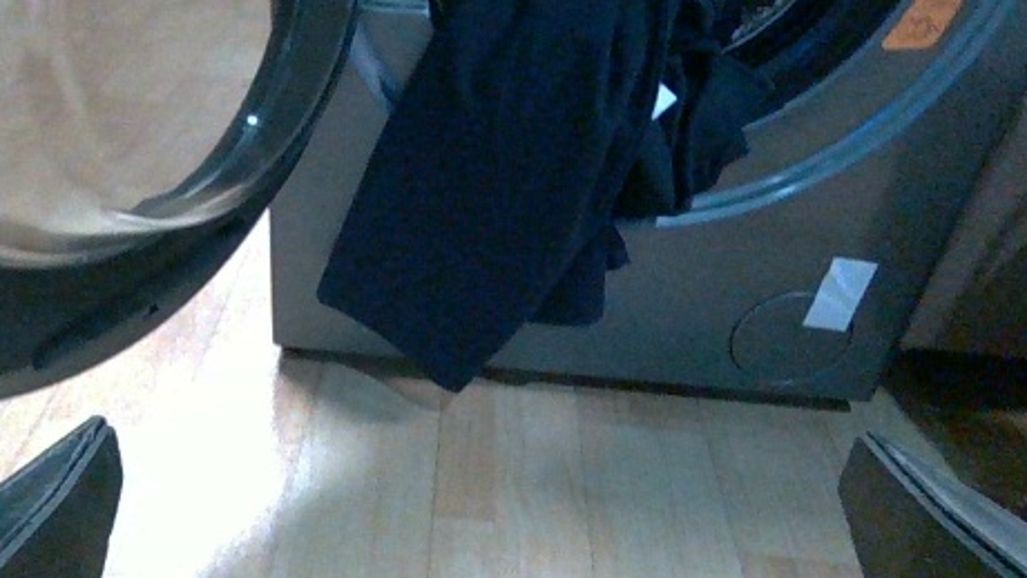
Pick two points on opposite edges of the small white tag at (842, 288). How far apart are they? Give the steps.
Physical size: about 6.7 cm
Edges: (824, 328), (856, 260)
Apparent size = sqrt((856 - 824)^2 + (328 - 260)^2) = 75 px
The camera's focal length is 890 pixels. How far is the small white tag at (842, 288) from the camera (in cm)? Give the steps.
Distance from the camera = focal length * physical size / apparent size = 890 * 6.7 / 75 = 79.5 cm
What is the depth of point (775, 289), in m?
0.79
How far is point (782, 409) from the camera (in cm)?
91.5
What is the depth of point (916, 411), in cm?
88.4
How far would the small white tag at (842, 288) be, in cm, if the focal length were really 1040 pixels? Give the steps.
Distance from the camera = focal length * physical size / apparent size = 1040 * 6.7 / 75 = 92.9 cm
